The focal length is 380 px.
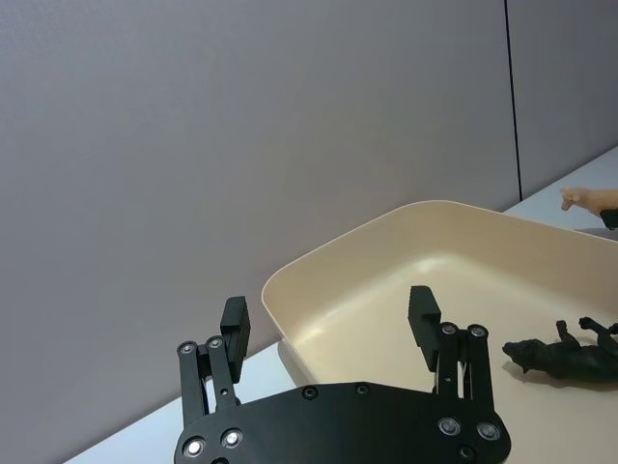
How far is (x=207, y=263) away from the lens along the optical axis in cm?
36.5

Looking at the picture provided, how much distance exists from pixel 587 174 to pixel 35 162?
718mm

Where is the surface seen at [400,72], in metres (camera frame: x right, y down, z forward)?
(0.100, -0.175, 0.410)

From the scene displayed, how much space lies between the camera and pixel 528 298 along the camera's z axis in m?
0.367

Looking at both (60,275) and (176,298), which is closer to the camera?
(60,275)

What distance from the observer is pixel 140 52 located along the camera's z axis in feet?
0.951

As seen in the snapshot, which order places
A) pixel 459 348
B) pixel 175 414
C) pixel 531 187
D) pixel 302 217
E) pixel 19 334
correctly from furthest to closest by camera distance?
1. pixel 531 187
2. pixel 302 217
3. pixel 175 414
4. pixel 19 334
5. pixel 459 348

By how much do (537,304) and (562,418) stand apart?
120mm

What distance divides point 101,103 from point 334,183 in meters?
0.226

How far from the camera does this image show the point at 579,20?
53.4 centimetres

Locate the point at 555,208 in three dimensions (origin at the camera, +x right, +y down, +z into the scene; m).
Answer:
(0.344, -0.035, 0.523)

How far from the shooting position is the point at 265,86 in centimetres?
34.4

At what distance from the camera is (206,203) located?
34.8cm

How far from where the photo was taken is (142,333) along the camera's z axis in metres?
0.353

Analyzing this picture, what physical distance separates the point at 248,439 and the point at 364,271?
1.108 feet

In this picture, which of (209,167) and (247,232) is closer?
(209,167)

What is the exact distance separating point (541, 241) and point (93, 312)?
16.03 inches

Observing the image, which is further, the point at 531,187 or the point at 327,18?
the point at 531,187

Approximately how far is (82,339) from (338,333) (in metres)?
0.234

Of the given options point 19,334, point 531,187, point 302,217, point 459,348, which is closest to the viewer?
point 459,348

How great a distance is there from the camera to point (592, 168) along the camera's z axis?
60.9 cm

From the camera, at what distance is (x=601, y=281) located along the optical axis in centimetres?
31.3

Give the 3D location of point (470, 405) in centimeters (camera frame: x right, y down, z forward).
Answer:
(5.0, 5.3, 11.6)
